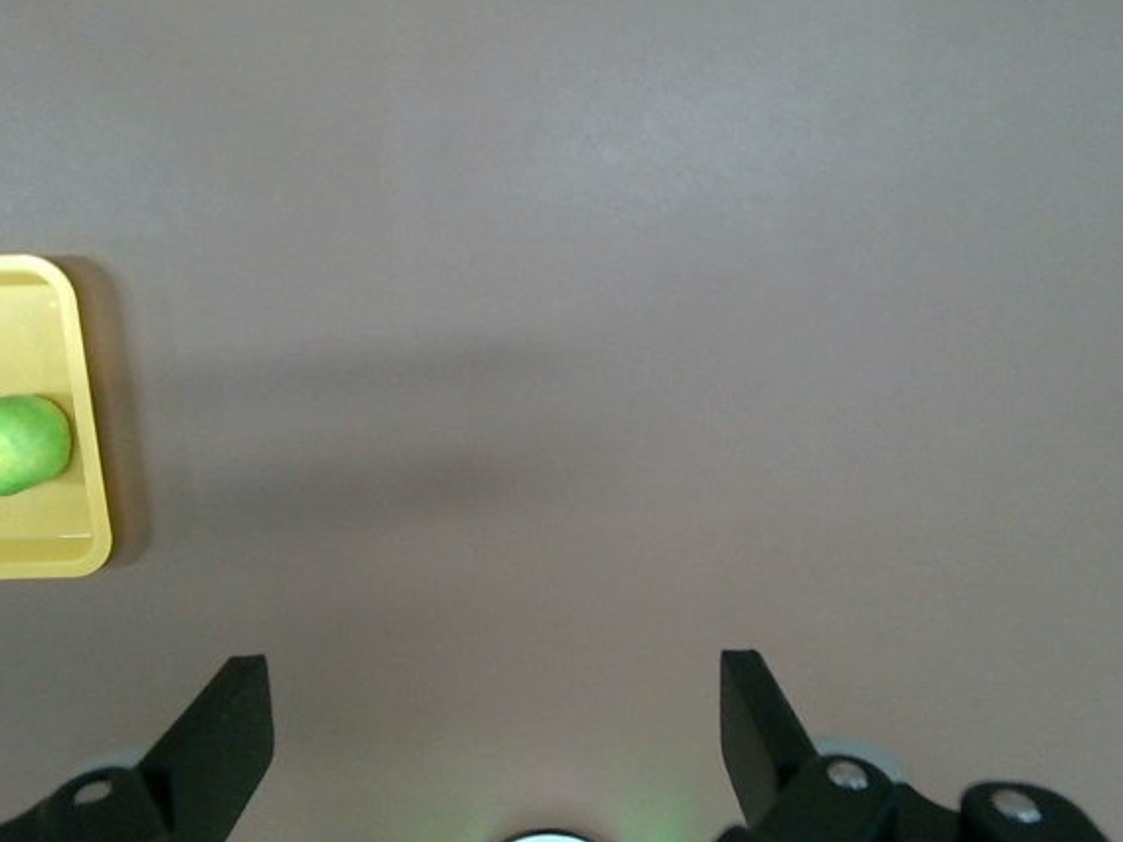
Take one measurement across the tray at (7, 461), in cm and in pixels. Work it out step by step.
Actual size: about 26.0 cm
Edges: (2, 255), (11, 576)
Size in the image = sqrt((11 - 2)^2 + (576 - 255)^2) = 321 px
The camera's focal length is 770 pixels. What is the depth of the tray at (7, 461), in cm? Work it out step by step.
Distance = focal length * actual size / size in the image = 770 * 26.0 / 321 = 62.4 cm
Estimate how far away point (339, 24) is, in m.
0.565
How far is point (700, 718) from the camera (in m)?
0.671
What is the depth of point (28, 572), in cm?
62.3
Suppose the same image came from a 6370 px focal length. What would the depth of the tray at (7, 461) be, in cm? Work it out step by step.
Distance = focal length * actual size / size in the image = 6370 * 26.0 / 321 = 516.0 cm
